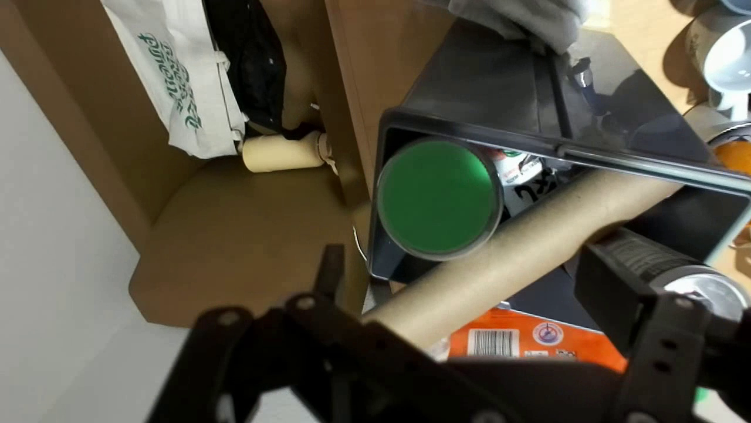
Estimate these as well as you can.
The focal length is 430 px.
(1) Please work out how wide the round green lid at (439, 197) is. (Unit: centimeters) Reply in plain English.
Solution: Edge to edge, the round green lid at (439, 197) spans 6.6 centimeters.
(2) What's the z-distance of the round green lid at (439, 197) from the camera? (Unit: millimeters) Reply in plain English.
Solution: The round green lid at (439, 197) sits 235 millimeters from the camera.
